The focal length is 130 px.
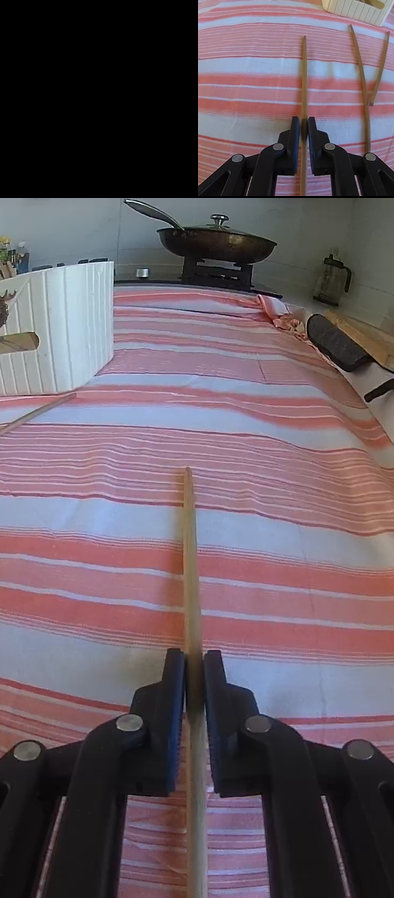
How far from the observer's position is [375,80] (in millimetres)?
161

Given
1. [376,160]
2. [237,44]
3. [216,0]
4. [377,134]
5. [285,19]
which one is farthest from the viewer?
[216,0]

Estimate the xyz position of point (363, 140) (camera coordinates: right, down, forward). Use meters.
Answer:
(0.072, 0.047, 0.124)

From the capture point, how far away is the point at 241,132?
0.12m

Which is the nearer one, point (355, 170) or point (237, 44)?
point (355, 170)

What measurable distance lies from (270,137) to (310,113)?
48 millimetres

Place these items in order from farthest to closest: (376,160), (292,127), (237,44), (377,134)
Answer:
(237,44), (377,134), (292,127), (376,160)

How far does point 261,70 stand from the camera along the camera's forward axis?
15.3cm

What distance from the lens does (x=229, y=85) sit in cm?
14.0

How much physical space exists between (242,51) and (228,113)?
3.47 inches

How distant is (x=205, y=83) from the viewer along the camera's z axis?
0.14 meters

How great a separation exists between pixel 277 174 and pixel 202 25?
29.3 centimetres

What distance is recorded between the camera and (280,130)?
0.407ft

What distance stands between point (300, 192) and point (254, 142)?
0.210 feet

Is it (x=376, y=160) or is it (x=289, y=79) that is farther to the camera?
(x=289, y=79)

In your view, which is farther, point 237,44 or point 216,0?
point 216,0

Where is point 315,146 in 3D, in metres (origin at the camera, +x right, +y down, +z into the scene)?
(0.013, 0.032, 0.083)

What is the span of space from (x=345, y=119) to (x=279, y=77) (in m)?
0.09

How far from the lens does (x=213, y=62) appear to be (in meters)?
0.15

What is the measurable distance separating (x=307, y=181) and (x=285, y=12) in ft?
0.89

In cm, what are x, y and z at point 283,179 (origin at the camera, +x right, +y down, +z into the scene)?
(-1.2, 7.4, 10.3)

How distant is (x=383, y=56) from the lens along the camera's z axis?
0.19m

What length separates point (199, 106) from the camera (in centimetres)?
12.4
